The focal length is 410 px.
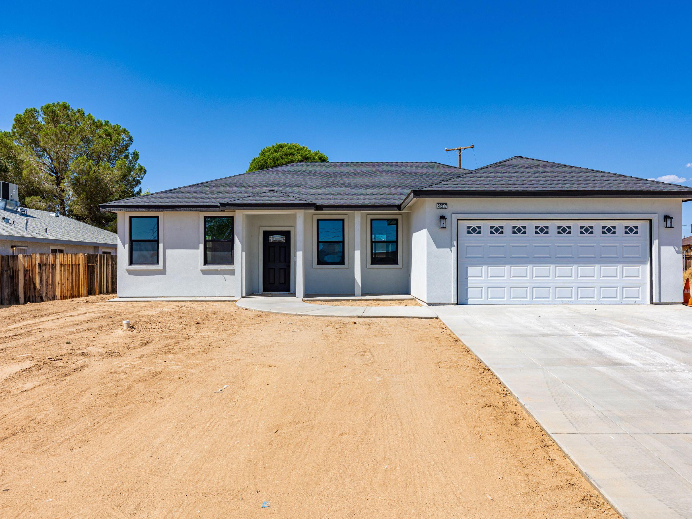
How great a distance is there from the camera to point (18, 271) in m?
14.5

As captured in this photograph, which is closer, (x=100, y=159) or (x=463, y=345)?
(x=463, y=345)

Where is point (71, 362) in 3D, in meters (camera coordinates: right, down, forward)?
(-3.99, 1.50, 6.13)

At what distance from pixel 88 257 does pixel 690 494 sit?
19.0 meters

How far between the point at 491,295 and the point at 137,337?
8740 millimetres

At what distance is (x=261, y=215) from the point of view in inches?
582

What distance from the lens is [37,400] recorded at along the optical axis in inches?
182

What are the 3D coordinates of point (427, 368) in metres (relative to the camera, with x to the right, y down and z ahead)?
(1.13, 1.51, 5.61)

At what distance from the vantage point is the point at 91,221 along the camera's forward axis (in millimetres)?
27165

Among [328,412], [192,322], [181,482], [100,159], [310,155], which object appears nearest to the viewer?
[181,482]

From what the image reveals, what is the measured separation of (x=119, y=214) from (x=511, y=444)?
14399 mm

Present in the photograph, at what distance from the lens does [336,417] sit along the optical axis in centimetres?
405

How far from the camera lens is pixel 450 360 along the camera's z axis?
5.96 m

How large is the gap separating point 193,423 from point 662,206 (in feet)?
42.1

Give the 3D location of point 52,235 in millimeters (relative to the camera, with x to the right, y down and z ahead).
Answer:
(-12508, -1039, 18006)

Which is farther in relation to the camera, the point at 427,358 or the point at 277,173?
the point at 277,173

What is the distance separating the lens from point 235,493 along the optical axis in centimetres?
285

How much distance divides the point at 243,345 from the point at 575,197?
956cm

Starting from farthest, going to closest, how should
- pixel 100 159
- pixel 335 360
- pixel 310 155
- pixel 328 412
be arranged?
pixel 310 155
pixel 100 159
pixel 335 360
pixel 328 412

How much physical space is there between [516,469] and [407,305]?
8.55 metres

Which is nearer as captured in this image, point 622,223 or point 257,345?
point 257,345

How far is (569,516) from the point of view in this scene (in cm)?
245

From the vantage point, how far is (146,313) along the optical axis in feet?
36.5
